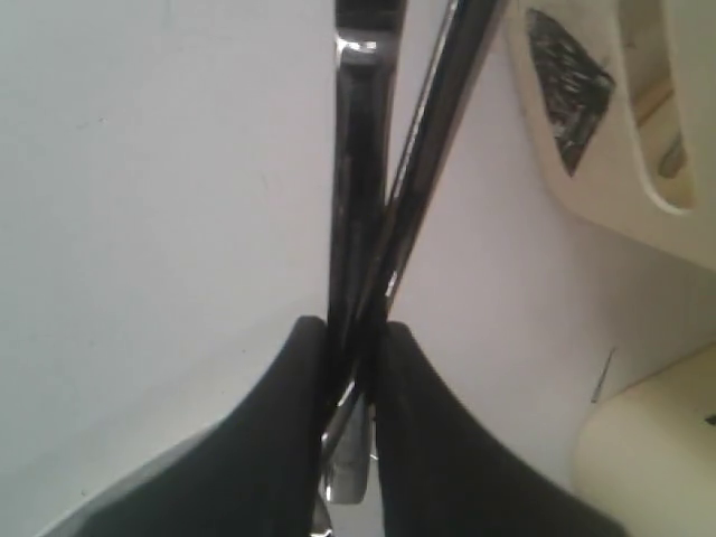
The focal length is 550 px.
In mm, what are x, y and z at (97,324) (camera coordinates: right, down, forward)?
(-128, 40, 275)

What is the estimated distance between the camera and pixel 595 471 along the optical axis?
1.077 feet

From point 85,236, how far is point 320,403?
0.218m

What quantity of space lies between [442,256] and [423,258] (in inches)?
0.44

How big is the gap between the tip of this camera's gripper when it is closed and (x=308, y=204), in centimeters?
18.0

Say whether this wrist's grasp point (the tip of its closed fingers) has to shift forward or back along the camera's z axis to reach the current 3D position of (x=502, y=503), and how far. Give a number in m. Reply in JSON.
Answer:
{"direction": "back", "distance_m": 0.055}

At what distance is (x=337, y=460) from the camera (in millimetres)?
144

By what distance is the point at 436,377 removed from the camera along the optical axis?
10.5 centimetres

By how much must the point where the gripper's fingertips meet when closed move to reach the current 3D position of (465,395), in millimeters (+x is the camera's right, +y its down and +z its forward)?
(61, 53, 197)

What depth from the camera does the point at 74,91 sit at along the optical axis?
262 millimetres

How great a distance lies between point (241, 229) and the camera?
285 mm

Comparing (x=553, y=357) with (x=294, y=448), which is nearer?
(x=294, y=448)

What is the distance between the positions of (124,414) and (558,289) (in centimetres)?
24.6

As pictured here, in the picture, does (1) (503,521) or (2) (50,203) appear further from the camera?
(2) (50,203)

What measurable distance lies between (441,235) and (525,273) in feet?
0.181

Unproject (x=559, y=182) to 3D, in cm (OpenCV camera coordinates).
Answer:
(10.6, -3.2, 28.9)

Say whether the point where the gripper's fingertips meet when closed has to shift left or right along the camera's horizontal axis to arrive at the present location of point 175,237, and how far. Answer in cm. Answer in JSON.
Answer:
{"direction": "left", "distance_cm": 9.3}

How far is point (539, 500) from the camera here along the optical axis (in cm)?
6.6

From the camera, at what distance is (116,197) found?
10.64 inches

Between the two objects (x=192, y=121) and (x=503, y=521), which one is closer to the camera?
(x=503, y=521)

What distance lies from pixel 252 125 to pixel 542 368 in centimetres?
21.3

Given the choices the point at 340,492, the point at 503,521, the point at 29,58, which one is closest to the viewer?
the point at 503,521

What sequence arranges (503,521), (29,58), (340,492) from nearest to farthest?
(503,521) < (340,492) < (29,58)

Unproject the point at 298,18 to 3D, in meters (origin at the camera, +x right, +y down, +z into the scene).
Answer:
(-0.029, -0.113, 0.277)

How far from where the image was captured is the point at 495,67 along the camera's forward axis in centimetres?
30.1

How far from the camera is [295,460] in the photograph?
0.077 m

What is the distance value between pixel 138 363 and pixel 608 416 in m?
0.270
